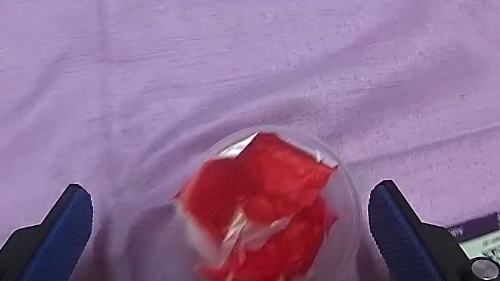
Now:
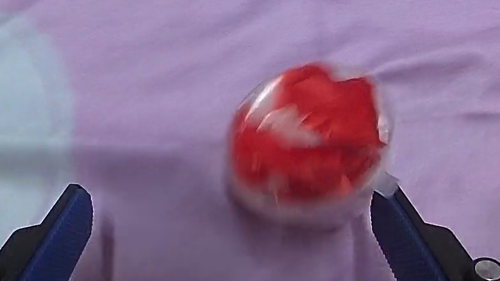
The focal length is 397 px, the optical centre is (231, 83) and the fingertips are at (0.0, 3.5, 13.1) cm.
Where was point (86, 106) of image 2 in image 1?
out of view
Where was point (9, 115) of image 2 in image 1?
out of view
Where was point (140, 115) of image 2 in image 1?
out of view
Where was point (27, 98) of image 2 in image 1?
out of view
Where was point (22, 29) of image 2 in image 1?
out of view
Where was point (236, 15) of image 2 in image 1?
[29, 95]
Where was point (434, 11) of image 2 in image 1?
[250, 50]
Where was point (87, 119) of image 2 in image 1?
out of view
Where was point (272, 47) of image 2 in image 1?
[59, 128]
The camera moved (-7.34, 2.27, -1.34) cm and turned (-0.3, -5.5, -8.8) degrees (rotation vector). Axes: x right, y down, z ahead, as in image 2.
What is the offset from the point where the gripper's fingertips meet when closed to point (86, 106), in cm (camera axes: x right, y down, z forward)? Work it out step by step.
Match in image 1: out of view, so can't triangulate
Estimated depth ≈ 15.4 cm
Right of the camera ≈ -5.9 cm
Down from the camera ≈ 0.9 cm
From the fingertips = (right, down, depth) - fingertips = (-5.9, 0.9, 15.4) - (0.0, 3.5, 13.1) = (-5.9, -2.6, 2.3) cm
If I closed now, would that point be between the fingertips? no
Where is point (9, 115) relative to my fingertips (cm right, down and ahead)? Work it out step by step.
Match in image 1: out of view, so can't triangulate
Estimated depth ≈ 14.8 cm
Right of the camera ≈ -9.4 cm
Down from the camera ≈ 1.3 cm
From the fingertips = (right, down, depth) - fingertips = (-9.4, 1.3, 14.8) - (0.0, 3.5, 13.1) = (-9.4, -2.2, 1.7) cm
If I closed now, would that point be between the fingertips? no
